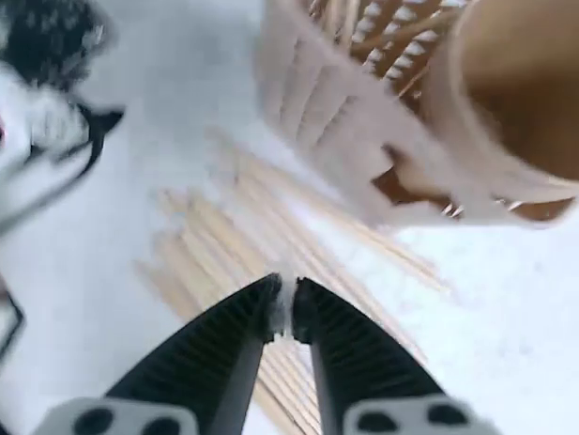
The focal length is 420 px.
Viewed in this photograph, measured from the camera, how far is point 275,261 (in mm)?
314

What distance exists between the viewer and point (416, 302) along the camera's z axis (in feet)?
1.05

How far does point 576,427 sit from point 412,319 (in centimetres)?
16.3

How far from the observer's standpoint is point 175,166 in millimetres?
314

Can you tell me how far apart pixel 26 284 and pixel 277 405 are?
0.19 metres

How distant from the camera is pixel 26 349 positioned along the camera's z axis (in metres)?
0.30

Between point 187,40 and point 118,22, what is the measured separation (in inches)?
2.03

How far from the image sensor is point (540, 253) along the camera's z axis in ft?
1.08

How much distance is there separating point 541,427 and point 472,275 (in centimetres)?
13.0

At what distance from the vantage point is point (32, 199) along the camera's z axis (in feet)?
0.99

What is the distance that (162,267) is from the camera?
310mm

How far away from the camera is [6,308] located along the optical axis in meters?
0.29

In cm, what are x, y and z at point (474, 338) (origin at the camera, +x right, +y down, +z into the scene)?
(14.2, 9.3, 32.1)

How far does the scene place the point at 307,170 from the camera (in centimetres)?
32.1

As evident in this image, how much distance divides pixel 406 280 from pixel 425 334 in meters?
0.04

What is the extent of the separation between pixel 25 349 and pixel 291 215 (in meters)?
0.21

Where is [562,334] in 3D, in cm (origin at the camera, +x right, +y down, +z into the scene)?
(21.5, 9.3, 32.8)

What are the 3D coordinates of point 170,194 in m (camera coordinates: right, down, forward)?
(-0.087, -0.016, 0.312)
